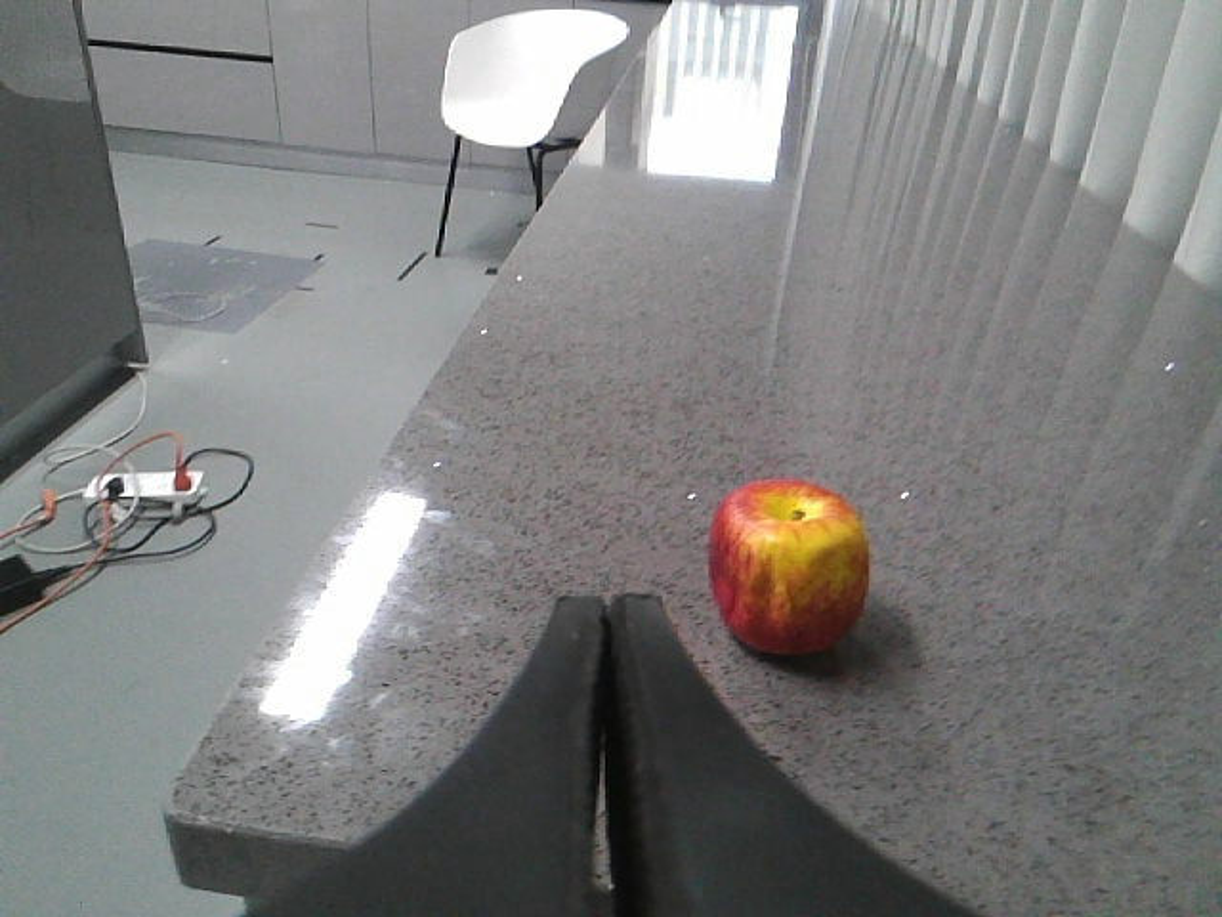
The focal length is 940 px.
Query: Width across the apple, please. Measure in millimetres.
Result: 68
Query: i need the depth for the apple
Measure in millimetres.
Result: 392
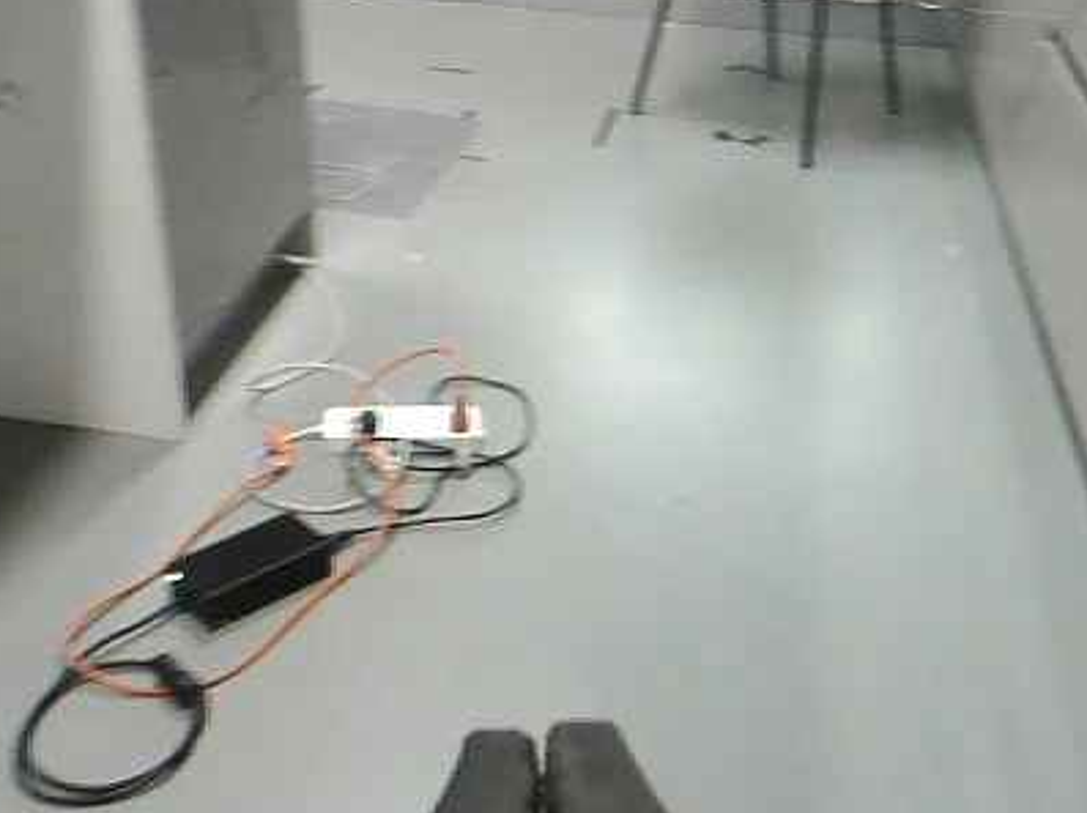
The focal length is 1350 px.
Query: i need the depth for the black adapter brick
Measure in millimetres.
Result: 1558
